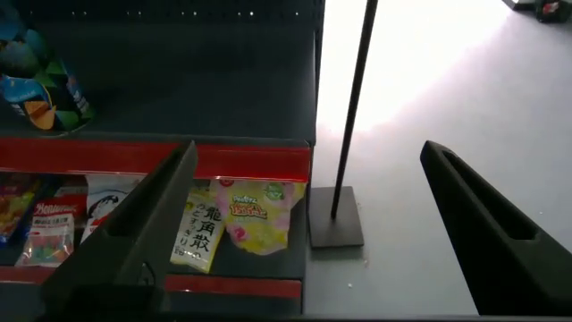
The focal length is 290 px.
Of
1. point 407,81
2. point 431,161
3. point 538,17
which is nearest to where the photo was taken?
point 431,161

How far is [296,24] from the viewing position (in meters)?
0.498

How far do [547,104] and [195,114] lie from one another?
6.775 feet

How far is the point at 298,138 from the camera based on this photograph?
0.998ft

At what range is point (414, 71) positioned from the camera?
183.3 centimetres

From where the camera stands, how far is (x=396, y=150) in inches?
57.46

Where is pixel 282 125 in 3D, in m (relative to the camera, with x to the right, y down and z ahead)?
(-0.002, -0.038, 0.318)

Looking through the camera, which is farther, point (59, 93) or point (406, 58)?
point (406, 58)

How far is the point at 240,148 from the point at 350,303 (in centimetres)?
95.5

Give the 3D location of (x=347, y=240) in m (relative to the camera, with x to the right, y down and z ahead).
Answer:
(0.246, 0.312, 1.159)

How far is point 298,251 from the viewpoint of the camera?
66.0 cm

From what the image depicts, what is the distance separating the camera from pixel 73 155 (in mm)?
314

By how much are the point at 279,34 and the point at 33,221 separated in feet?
2.304

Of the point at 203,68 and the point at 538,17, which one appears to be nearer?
the point at 203,68

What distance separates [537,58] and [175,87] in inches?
94.20

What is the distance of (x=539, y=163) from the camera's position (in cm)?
140.5

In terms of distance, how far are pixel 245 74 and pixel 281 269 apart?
42.8 centimetres

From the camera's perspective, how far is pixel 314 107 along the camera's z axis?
339mm

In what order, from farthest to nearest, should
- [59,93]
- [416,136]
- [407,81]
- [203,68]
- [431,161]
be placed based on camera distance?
[407,81] → [416,136] → [203,68] → [59,93] → [431,161]

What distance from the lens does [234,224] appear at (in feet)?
2.000

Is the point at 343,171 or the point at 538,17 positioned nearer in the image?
the point at 343,171

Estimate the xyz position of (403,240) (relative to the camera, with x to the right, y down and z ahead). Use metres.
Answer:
(0.478, 0.319, 1.182)

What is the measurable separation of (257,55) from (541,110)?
1.884 m
